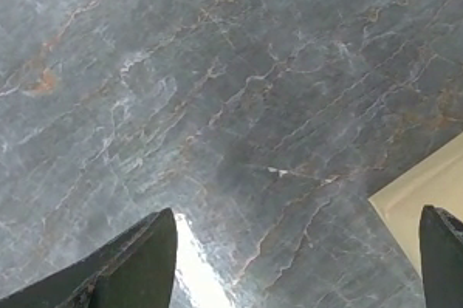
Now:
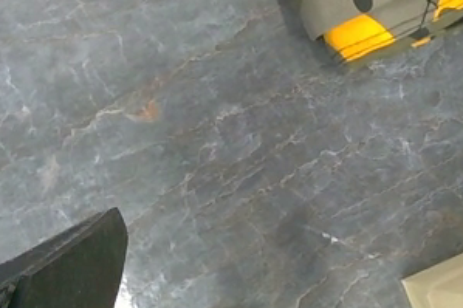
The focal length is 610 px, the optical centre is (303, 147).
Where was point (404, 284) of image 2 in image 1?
[372, 202]
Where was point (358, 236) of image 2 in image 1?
[309, 161]
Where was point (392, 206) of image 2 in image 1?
[341, 120]
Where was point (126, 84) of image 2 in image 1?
[13, 58]
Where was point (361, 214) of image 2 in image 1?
[307, 137]
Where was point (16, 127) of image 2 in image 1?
out of view
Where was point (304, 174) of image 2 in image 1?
[233, 108]
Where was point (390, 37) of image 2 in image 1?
out of view
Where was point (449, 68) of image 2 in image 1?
out of view
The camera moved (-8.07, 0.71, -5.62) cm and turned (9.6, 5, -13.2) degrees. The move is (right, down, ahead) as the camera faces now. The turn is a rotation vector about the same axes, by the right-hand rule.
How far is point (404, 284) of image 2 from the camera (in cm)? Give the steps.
In image 1: (372, 202)
Lens distortion: small
Without the rotation = (372, 202) rotated by (-9.6, -5, 13.2) degrees = (293, 315)
Shift in x = 293 − 404 = -111 px
Pixels from centre = 293 − 303 = -10 px
Depth = (focal length × move right − pixels from centre × move ahead) ÷ shift = (610 × (-8.07) − (-10) × (-5.62)) ÷ (-111) = (-4922.7 − 56.2) ÷ (-111) = -4978.9 ÷ (-111) = 44.9 cm
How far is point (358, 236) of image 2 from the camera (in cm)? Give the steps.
In image 1: (309, 161)
Lens distortion: small
Without the rotation = (309, 161) rotated by (-9.6, -5, 13.2) degrees = (240, 259)
Shift in x = 240 − 358 = -118 px
Pixels from centre = 240 − 303 = -63 px
Depth = (focal length × move right − pixels from centre × move ahead) ÷ shift = (610 × (-8.07) − (-63) × (-5.62)) ÷ (-118) = (-4922.7 − 354.06) ÷ (-118) = -5276.76 ÷ (-118) = 44.7 cm
